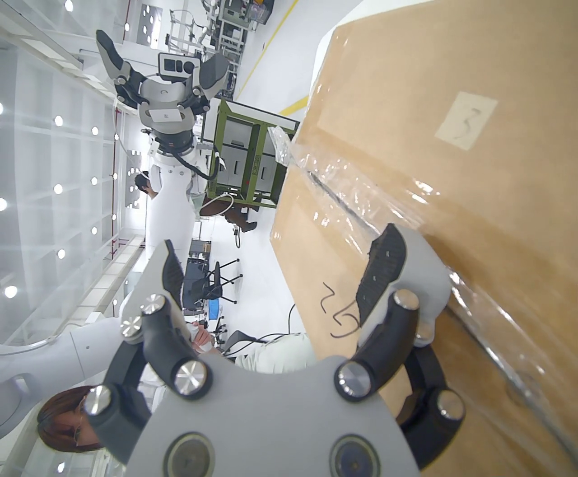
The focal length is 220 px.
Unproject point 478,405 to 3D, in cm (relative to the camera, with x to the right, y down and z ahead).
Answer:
(7.4, 6.5, 6.7)

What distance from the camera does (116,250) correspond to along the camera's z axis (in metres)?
5.955

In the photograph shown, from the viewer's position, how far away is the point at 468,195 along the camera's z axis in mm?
76

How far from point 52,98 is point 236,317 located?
210.60 inches

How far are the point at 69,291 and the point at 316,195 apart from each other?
6.606m

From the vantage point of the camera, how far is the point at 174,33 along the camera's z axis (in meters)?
4.759

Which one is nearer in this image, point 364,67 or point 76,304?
point 364,67

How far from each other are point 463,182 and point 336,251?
90mm

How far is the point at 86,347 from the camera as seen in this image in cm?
33.9

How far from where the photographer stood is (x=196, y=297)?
342.2 centimetres

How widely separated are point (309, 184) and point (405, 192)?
103 mm

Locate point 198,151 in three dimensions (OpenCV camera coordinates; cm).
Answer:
(-13.9, -13.5, 37.4)

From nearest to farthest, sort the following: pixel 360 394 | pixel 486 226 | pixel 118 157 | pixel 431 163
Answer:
pixel 360 394, pixel 486 226, pixel 431 163, pixel 118 157

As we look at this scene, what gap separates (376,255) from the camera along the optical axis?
90 mm

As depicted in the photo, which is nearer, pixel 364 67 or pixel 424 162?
pixel 424 162

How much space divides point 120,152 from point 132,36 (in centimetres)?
284.1

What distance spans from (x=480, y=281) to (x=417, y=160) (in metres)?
0.058

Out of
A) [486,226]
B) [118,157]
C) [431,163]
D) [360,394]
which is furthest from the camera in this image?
[118,157]

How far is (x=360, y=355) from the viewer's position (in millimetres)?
61

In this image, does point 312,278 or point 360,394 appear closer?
point 360,394

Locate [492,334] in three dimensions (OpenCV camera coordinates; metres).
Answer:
(0.075, 0.037, 0.067)

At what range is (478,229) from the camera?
0.073m

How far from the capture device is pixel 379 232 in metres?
0.118
